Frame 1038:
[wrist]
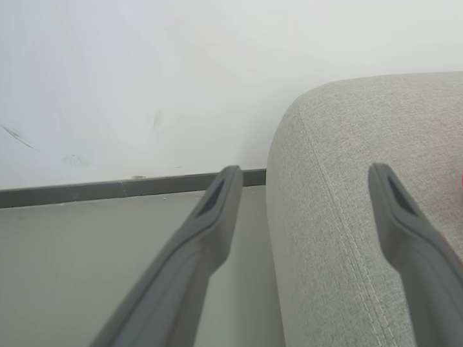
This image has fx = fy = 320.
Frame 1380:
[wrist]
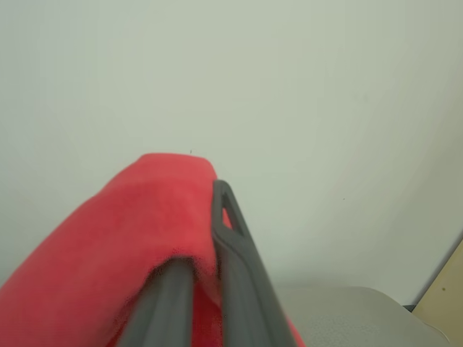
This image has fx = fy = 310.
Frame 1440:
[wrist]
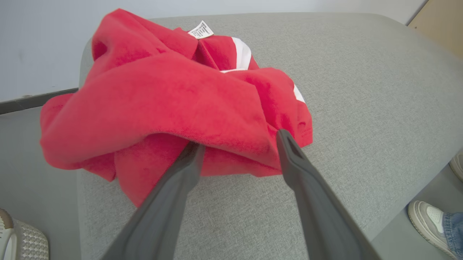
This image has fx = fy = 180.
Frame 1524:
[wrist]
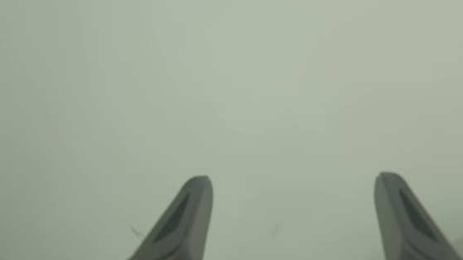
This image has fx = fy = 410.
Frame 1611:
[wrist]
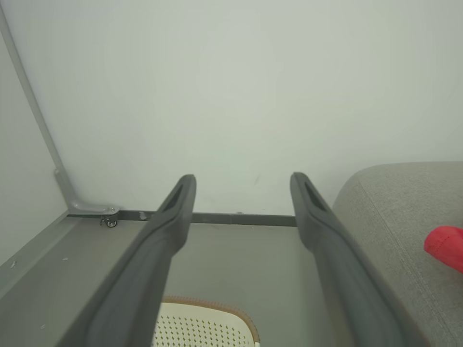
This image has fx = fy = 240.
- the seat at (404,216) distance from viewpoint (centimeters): 38.7
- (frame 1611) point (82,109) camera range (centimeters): 87.1
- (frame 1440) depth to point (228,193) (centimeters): 20.8
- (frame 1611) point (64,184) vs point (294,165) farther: point (64,184)
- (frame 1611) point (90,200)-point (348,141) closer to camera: point (348,141)
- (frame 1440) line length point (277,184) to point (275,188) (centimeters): 0.7
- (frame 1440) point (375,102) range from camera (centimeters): 31.8
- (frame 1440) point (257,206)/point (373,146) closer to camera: point (257,206)
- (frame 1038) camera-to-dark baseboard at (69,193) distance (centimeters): 84.2
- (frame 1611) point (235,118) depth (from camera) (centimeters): 78.3
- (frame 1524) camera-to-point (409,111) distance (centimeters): 64.6
